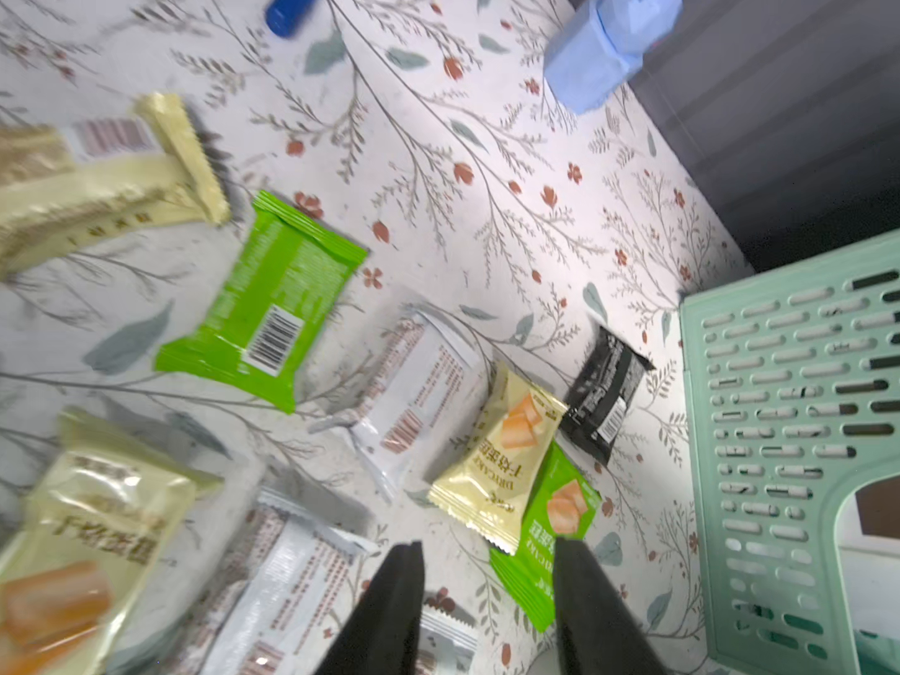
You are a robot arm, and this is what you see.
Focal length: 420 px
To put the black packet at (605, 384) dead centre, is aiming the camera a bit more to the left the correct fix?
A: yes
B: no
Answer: B
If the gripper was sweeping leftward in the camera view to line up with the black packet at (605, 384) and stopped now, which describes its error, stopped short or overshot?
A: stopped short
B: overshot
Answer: B
